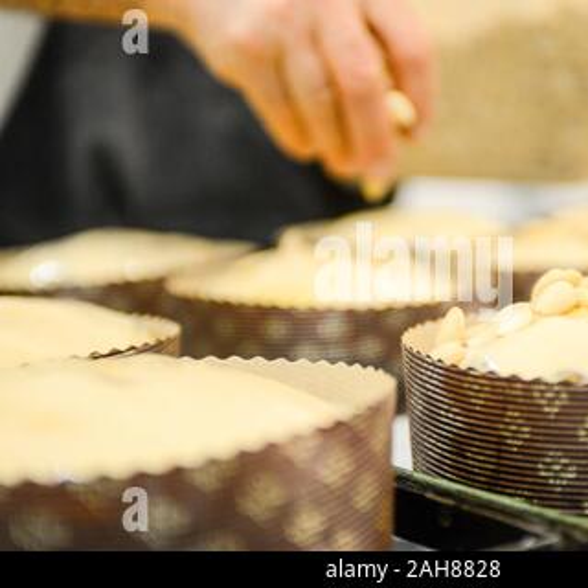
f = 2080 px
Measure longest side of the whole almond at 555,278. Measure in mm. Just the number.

23

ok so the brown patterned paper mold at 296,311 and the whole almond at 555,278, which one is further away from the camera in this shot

brown patterned paper mold

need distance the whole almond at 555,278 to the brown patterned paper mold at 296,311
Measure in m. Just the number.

0.228

